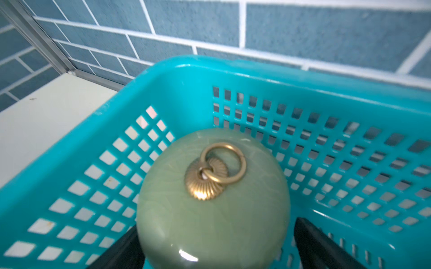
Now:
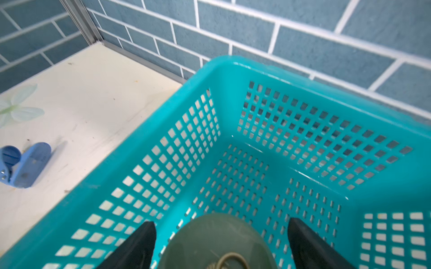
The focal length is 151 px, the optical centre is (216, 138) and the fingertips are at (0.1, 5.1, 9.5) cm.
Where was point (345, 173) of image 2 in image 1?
[382, 209]
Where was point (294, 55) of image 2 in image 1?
[274, 42]
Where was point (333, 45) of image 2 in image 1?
[328, 14]
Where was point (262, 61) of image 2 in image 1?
[236, 59]
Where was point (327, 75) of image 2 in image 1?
[327, 63]
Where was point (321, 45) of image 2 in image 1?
[310, 18]
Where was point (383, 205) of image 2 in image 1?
out of view
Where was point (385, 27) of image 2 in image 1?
out of view
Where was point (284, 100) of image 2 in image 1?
[266, 107]
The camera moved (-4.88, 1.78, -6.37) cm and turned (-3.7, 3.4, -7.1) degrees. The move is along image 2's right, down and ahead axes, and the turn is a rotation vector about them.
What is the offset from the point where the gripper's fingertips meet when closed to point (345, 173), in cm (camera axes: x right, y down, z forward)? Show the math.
Match in image 1: (382, 209)
Lens distortion: small
With the camera's turn undone = (382, 209) rotated by (3.7, -3.4, 7.1) degrees = (351, 211)
Disparity in y = 211 - 173 = 38 px
Pixels from centre = 211 - 138 = 73 px
Depth = (focal length * move down - pixels from centre * move ahead) / disparity = (151 * 1.78 - 73 * (-6.37)) / 38 = (268.78 - (-465.01)) / 38 = 733.79 / 38 = 19.3 cm
Right of the camera ~ 16.5 cm
Down from the camera ~ 4.2 cm
From the fingertips = (right, down, depth) - fingertips = (16.5, 4.2, 19.3) - (0.1, 5.1, 9.5) = (16.4, -0.9, 9.8) cm
Between the fingers? no
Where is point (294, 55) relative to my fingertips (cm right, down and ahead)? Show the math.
Match in image 1: (274, 42)
Lens distortion: small
With the camera's turn undone = (274, 42) rotated by (3.7, -3.4, 7.1) degrees = (278, 38)
Disparity in y = 38 - 55 = -17 px
Pixels from centre = 38 - 138 = -100 px
Depth = (focal length * move down - pixels from centre * move ahead) / disparity = (151 * 1.78 - (-100) * (-6.37)) / (-17) = (268.78 - 637) / (-17) = -368.22 / (-17) = 21.7 cm
Right of the camera ~ 11.2 cm
Down from the camera ~ -11.2 cm
From the fingertips = (right, down, depth) - fingertips = (11.2, -11.2, 21.7) - (0.1, 5.1, 9.5) = (11.1, -16.3, 12.2) cm
Between the fingers? no
